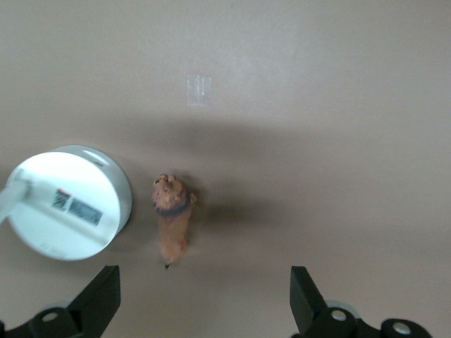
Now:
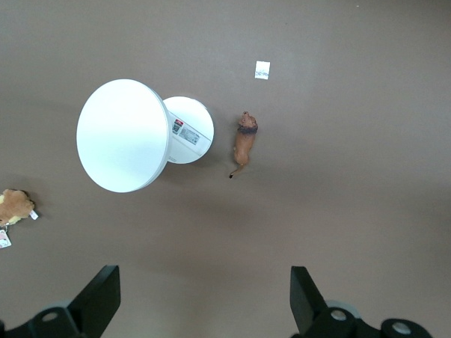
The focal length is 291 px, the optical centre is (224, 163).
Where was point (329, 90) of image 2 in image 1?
[319, 117]
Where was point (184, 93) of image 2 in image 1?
[74, 141]
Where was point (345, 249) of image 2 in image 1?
out of view
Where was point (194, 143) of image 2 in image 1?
[95, 223]
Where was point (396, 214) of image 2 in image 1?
[446, 308]
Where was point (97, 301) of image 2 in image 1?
on the gripper
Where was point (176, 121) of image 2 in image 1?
[60, 191]
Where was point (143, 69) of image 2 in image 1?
[3, 106]
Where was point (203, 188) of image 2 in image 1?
[127, 282]
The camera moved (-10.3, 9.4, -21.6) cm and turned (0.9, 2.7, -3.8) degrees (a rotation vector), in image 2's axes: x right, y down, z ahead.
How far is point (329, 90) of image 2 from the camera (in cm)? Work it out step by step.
In image 1: (319, 117)
Lens distortion: small
With the camera's turn undone = (319, 117) rotated by (-0.9, -2.7, 3.8) degrees = (306, 128)
Parallax in y = 128 - 90 = 38 px
Pixels from centre = 128 - 163 = -35 px
Depth = (focal length * move down - pixels from centre * move ahead) / parallax = (291 * 9.4 - (-35) * (-21.6)) / 38 = (2735.4 - 756) / 38 = 1979.4 / 38 = 52.1 cm
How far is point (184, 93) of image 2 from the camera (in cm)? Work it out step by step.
In image 1: (74, 141)
Lens distortion: small
With the camera's turn undone = (74, 141) rotated by (-0.9, -2.7, 3.8) degrees = (58, 134)
Parallax in x = 58 - 184 = -126 px
Pixels from centre = 58 - 224 = -166 px
Depth = (focal length * move right - pixels from centre * move ahead) / parallax = (291 * (-10.3) - (-166) * (-21.6)) / (-126) = (-2997.3 - 3585.6) / (-126) = -6582.9 / (-126) = 52.2 cm
